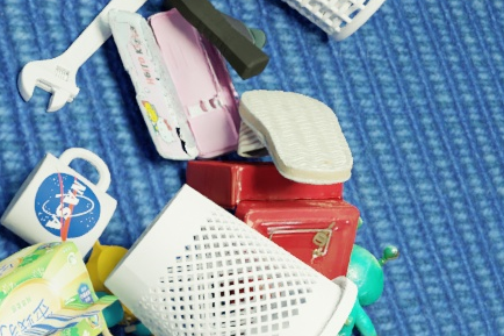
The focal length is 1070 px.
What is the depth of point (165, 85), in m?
1.270
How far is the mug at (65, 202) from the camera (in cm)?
114.6
